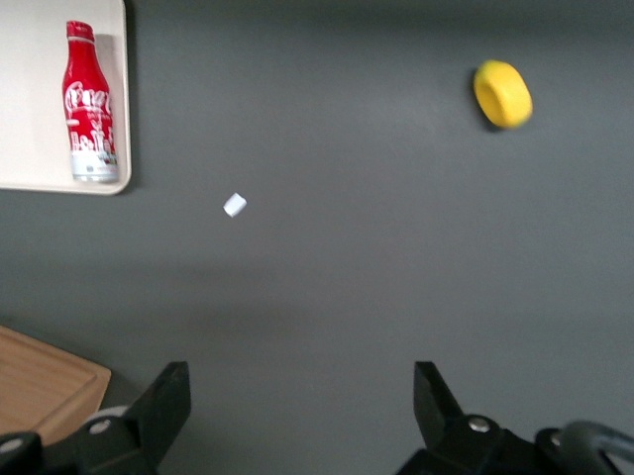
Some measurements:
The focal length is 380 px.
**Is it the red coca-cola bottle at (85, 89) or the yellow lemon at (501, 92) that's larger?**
The red coca-cola bottle

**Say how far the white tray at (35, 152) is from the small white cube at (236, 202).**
278 millimetres

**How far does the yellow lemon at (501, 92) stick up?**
48 millimetres

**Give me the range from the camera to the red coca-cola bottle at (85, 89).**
454 millimetres

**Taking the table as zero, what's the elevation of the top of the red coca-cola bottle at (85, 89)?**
48 millimetres

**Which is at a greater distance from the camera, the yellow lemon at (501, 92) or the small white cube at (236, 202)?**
The small white cube

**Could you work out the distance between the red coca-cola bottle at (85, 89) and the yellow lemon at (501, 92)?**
497 millimetres

